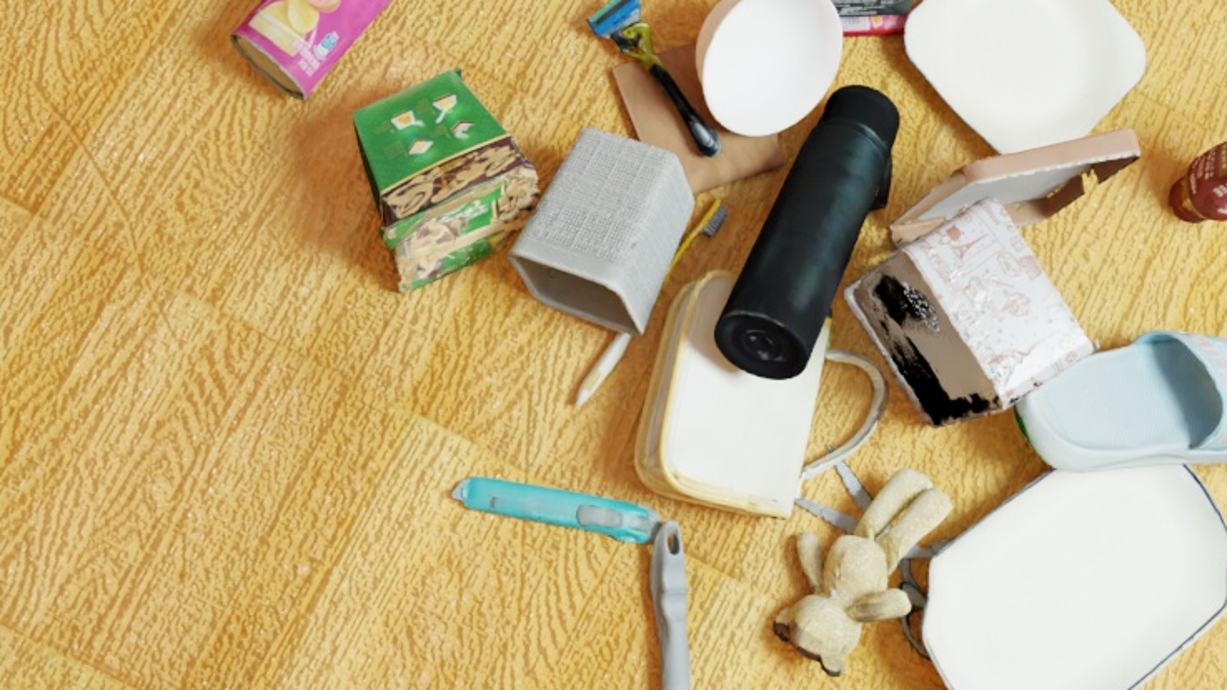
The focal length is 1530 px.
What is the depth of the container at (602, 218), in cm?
108.4
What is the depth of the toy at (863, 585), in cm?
108.7
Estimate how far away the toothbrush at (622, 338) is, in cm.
112.6
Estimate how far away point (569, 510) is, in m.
1.08
